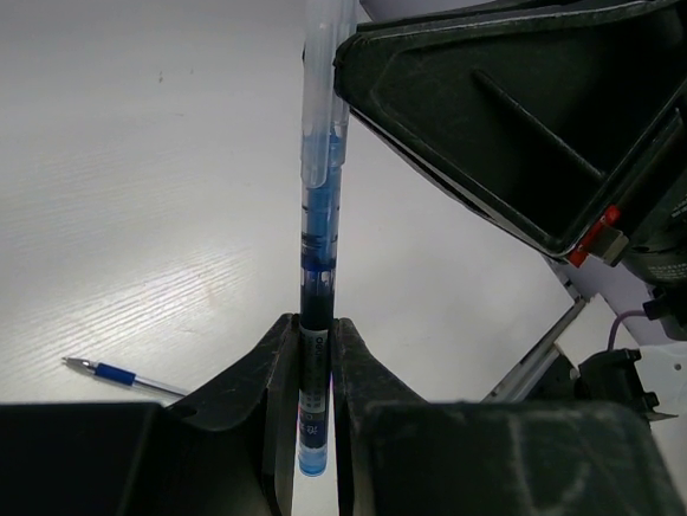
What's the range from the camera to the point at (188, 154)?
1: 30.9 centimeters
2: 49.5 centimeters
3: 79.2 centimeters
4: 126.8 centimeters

2

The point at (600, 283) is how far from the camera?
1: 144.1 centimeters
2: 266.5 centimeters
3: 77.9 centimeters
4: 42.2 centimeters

3

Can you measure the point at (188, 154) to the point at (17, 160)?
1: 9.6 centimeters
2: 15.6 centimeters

2

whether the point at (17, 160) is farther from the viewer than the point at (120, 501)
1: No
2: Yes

2

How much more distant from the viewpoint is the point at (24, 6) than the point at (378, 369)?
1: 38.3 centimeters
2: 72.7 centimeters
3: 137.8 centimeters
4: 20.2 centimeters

1

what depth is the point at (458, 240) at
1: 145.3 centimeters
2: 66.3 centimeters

2

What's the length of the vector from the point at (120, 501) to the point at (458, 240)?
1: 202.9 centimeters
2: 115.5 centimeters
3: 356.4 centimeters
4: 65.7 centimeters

4

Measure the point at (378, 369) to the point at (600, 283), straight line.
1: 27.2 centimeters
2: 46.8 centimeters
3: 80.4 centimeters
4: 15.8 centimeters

3

